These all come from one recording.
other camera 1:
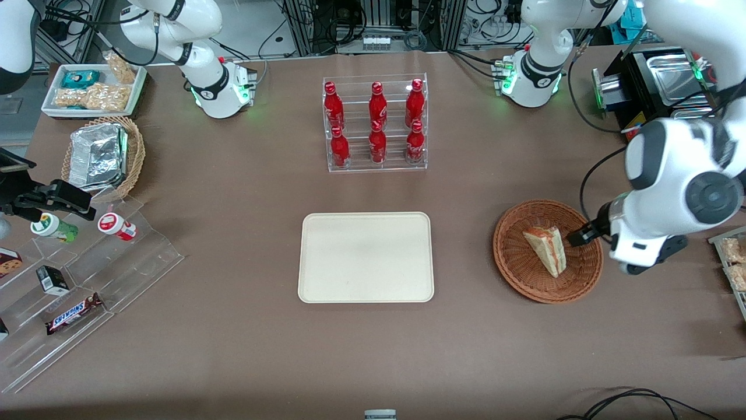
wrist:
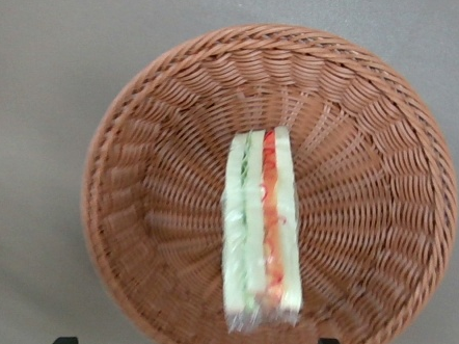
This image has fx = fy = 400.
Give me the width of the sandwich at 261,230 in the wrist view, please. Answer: 2.0 inches
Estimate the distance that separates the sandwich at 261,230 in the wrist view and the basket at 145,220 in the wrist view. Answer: 5.7 inches
